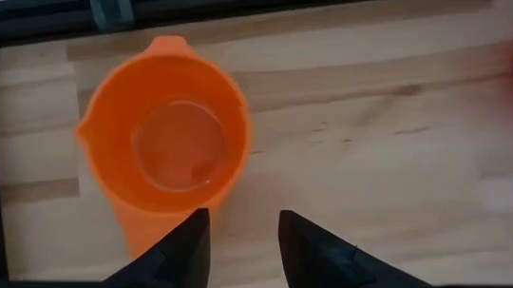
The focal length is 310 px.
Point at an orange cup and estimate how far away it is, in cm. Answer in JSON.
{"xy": [164, 127], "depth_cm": 20.6}
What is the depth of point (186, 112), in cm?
20.6
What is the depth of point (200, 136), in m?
0.206
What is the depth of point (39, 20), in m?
0.195
